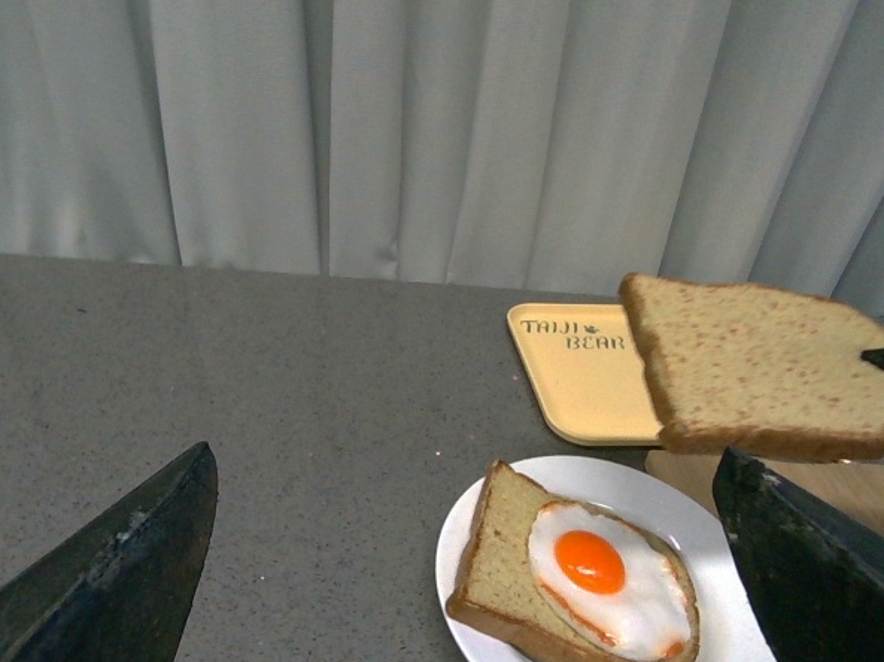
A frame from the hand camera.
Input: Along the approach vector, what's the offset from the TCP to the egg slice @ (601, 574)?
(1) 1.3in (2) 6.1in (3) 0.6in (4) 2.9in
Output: 2
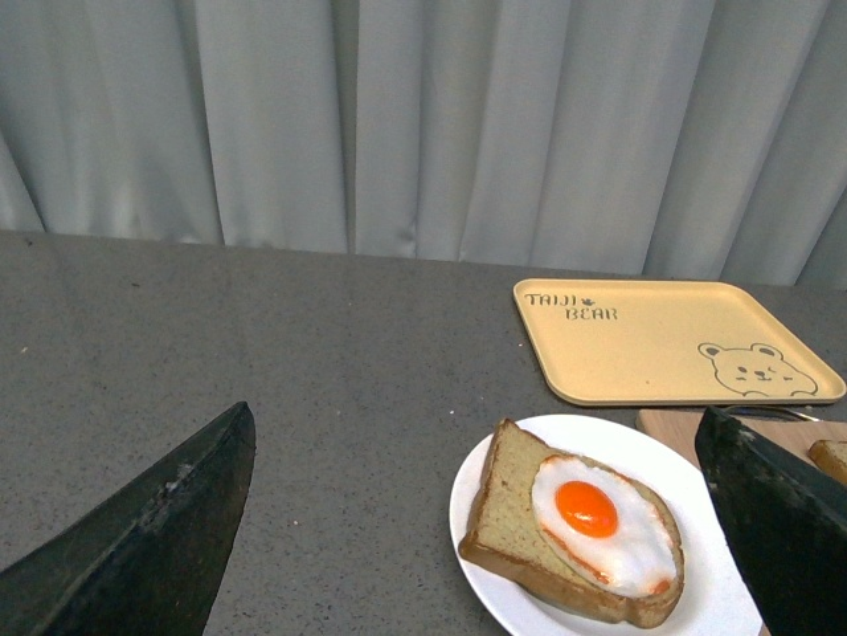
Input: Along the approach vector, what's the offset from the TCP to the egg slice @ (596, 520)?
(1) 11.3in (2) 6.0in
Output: 2
